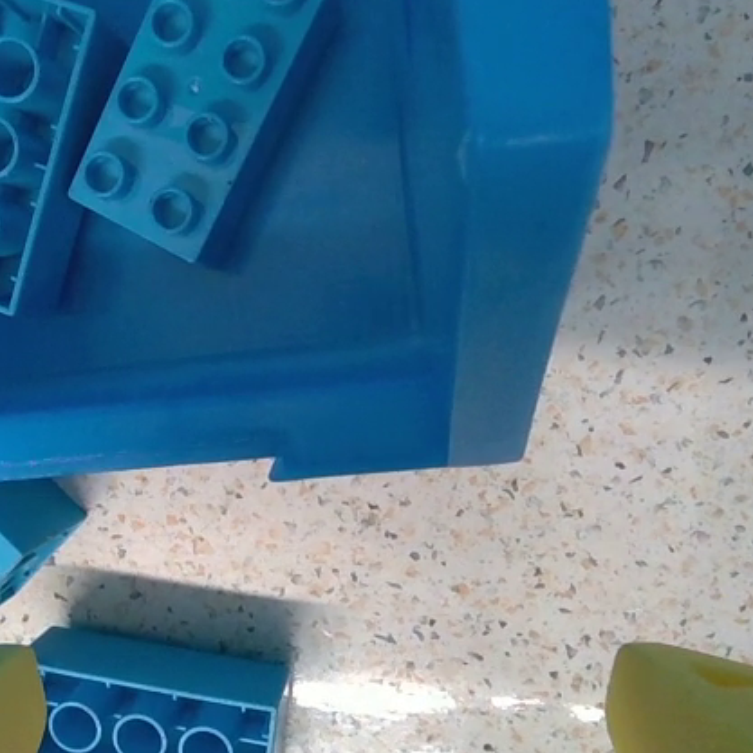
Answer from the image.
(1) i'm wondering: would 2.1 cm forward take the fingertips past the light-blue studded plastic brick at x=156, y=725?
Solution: No
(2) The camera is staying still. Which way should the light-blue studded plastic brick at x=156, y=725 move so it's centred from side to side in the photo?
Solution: right
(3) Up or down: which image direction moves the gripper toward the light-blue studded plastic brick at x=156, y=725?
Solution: down
